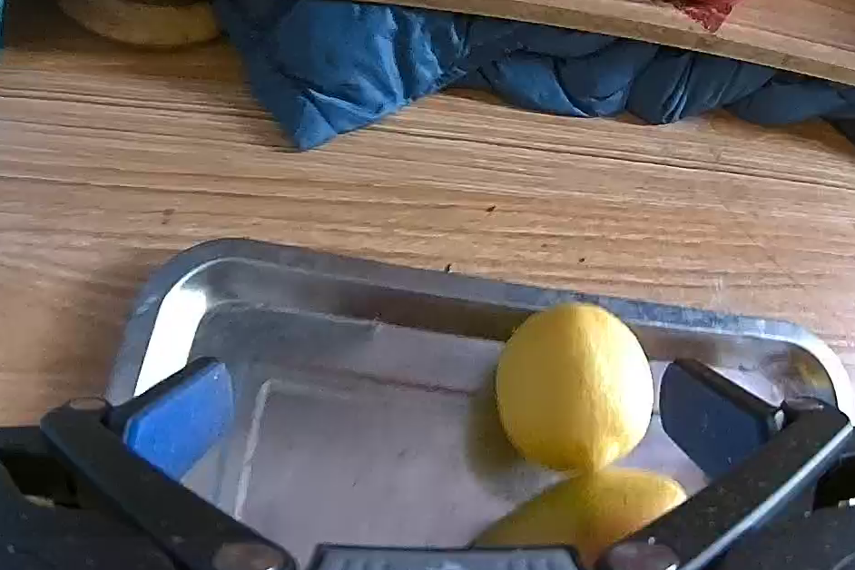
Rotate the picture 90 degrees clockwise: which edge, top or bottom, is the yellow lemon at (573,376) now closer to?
bottom

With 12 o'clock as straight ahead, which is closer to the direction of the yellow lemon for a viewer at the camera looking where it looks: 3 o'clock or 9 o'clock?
3 o'clock

